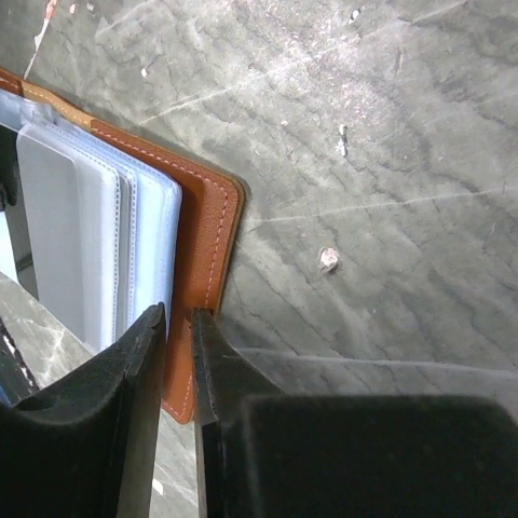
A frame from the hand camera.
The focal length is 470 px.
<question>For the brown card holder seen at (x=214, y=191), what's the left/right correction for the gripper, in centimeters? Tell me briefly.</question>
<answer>Probably 1.1 centimetres right.</answer>
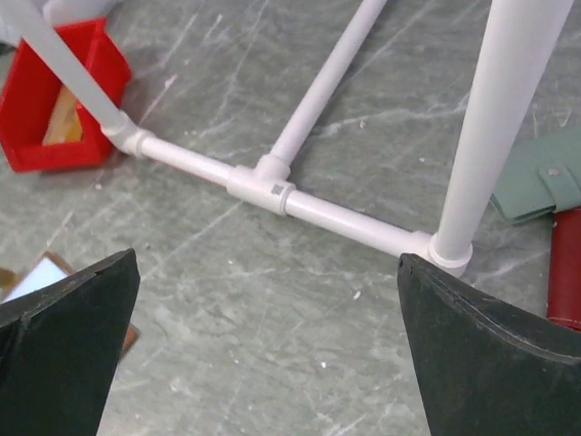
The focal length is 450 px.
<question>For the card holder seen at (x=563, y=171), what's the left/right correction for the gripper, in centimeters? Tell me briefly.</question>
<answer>Probably 24.8 centimetres right.</answer>
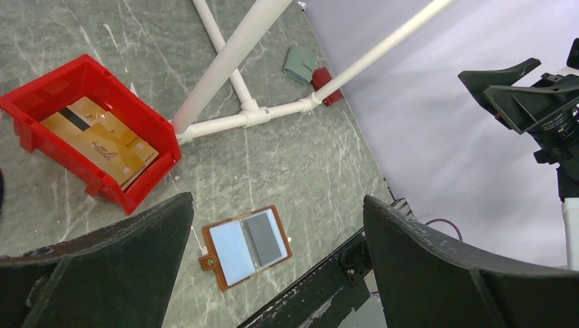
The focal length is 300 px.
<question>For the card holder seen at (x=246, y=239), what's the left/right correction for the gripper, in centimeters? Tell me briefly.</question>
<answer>Probably 6.9 centimetres left.</answer>
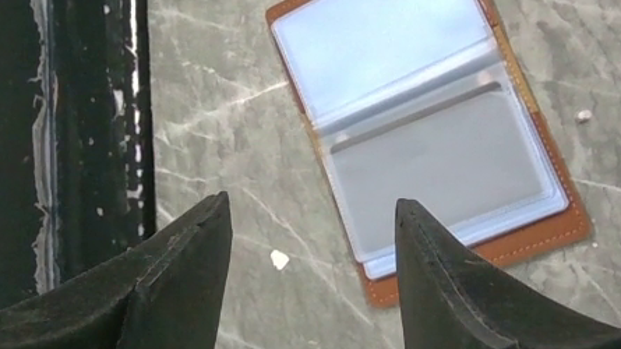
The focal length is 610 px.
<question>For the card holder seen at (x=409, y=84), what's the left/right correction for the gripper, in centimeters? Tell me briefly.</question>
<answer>Probably 4.2 centimetres right.</answer>
